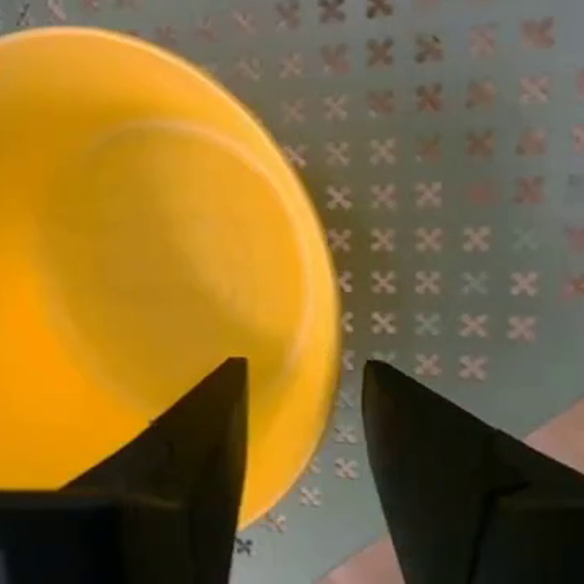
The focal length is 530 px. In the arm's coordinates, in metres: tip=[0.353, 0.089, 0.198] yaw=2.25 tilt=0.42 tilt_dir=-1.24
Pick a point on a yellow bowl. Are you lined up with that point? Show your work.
Yellow bowl: at (93, 261)
Going straight down, the gripper lands at: (358, 339)
Error right in the picture ≈ -0.075 m
Error up in the picture ≈ 0.020 m
Picture right, in the arm's axes = (cos(yaw), sin(yaw)) = (cos(2.25), sin(2.25)) = (-0.628, 0.778)
Picture up, in the arm's axes = (-sin(yaw), cos(yaw)) = (-0.778, -0.628)
Move = error right · picture right + error up · picture up = -0.075 · (-0.628, 0.778) + 0.020 · (-0.778, -0.628) = (0.032, -0.071) m
Target = tip + move = (0.353, 0.089) + (0.032, -0.071) = (0.385, 0.018) m
Length of the move = √(0.032² + (-0.071)²) = 0.078 m
Lined up (within 0.02 m)? 0.078 ≥ 0.02, so no
